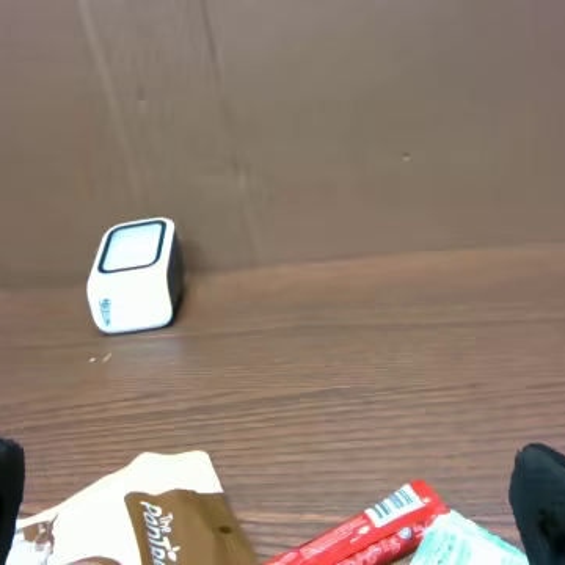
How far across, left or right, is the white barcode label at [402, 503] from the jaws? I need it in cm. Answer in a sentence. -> Measured sideways from the fingers, the position of the white barcode label at [402, 503] is 7.5 centimeters right.
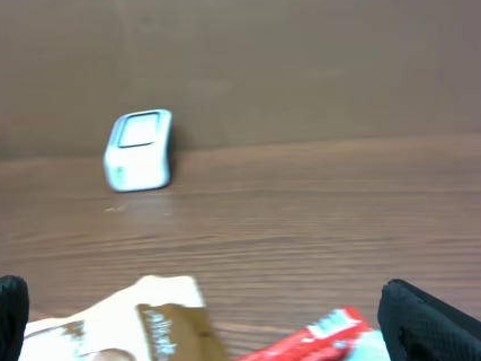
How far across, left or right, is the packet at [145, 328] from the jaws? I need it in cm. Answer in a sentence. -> Measured sideways from the fingers, the position of the packet at [145, 328] is 4.7 centimeters left.
